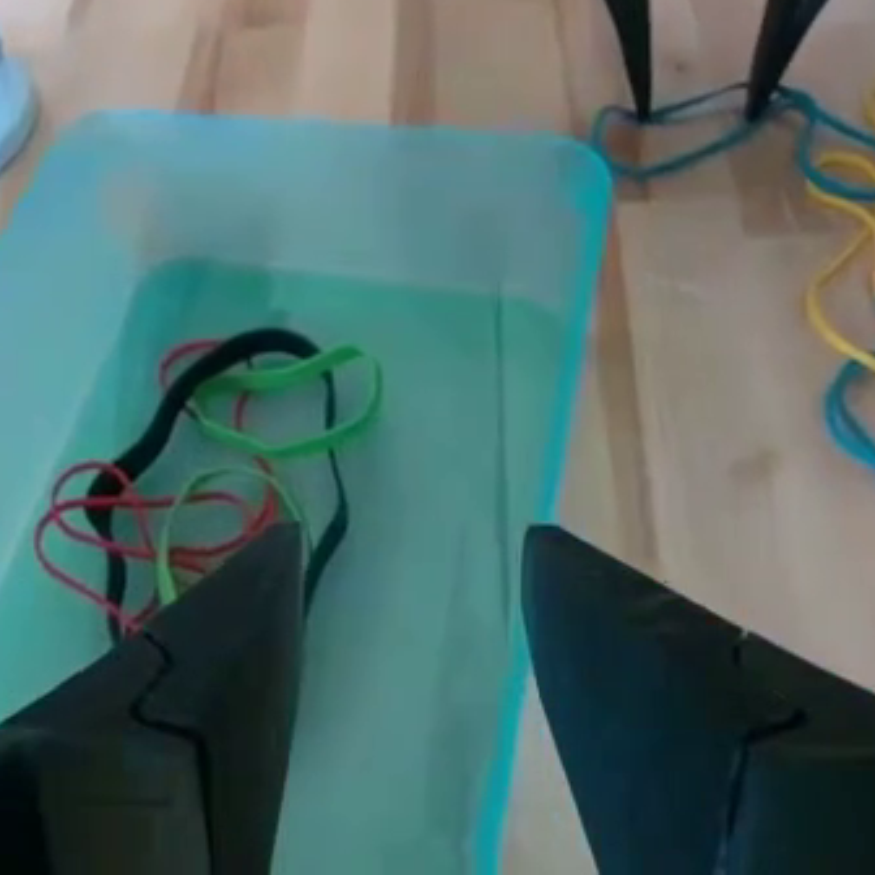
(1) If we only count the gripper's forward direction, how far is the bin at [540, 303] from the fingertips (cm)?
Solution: 19.9 centimetres.
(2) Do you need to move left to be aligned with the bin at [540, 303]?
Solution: Nope.
